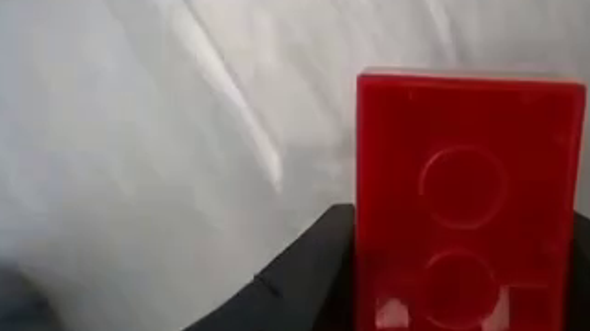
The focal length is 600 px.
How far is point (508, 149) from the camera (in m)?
0.081
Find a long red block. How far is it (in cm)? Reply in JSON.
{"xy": [464, 265], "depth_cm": 8.4}
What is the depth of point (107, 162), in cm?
15.0
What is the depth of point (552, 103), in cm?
8.0
